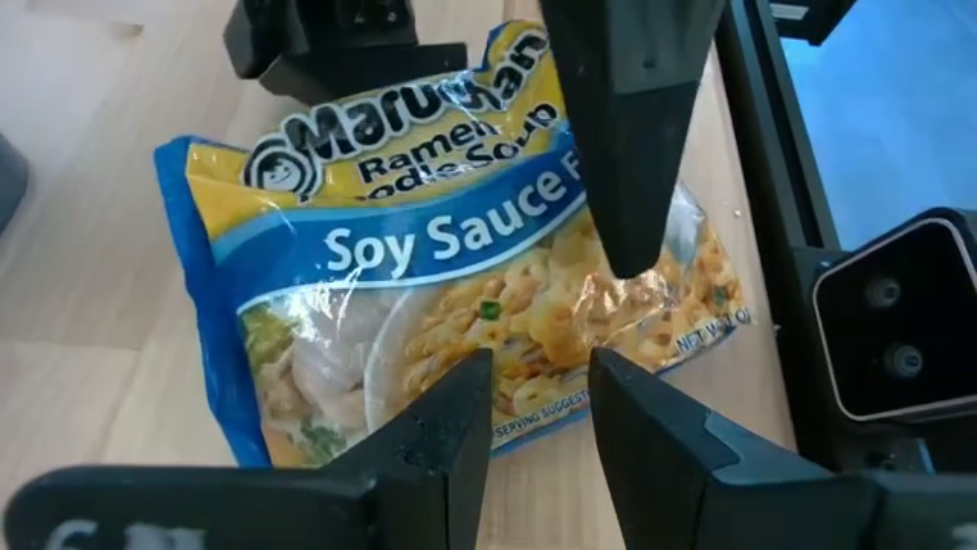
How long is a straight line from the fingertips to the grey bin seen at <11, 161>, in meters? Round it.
Close to 0.18 meters.
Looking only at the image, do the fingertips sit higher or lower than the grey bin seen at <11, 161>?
In the image, the fingertips appear lower than the grey bin seen at <11, 161>.
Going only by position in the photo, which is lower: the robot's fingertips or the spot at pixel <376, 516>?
In the photo, the spot at pixel <376, 516> appears lower than the robot's fingertips.
